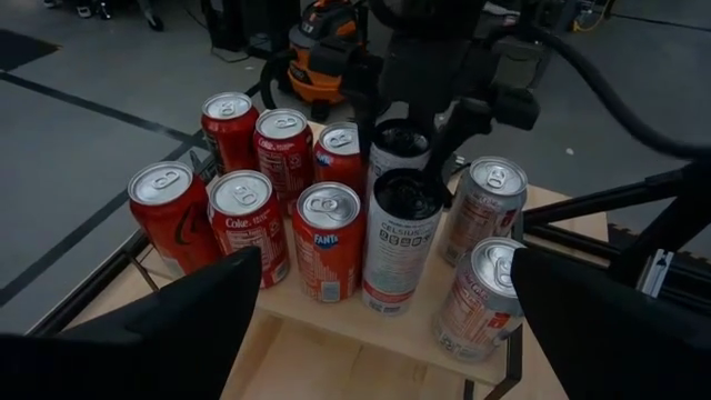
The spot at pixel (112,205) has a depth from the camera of 170.4 centimeters.
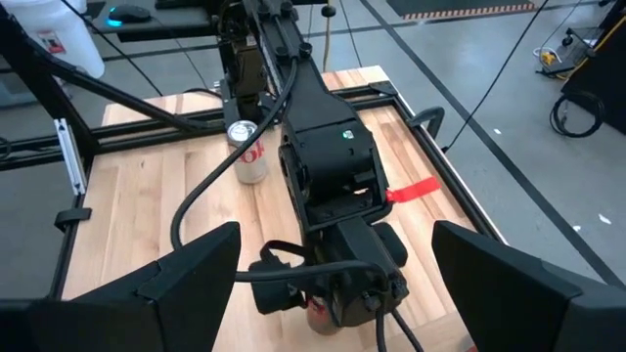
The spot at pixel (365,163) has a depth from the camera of 26.0 centimeters.
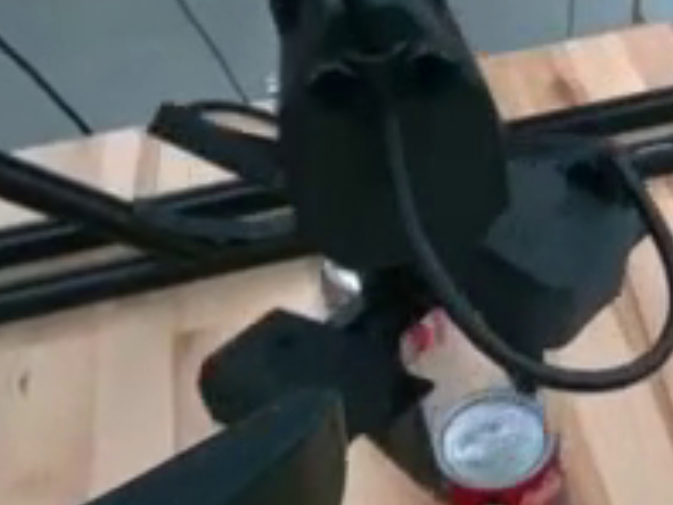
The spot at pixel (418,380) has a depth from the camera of 39.5 centimeters.
